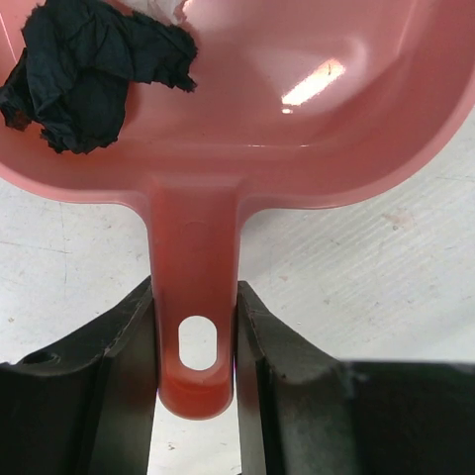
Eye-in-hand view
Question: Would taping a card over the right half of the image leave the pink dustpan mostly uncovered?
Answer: no

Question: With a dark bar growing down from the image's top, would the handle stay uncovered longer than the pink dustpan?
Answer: yes

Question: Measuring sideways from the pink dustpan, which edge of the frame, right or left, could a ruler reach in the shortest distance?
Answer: right

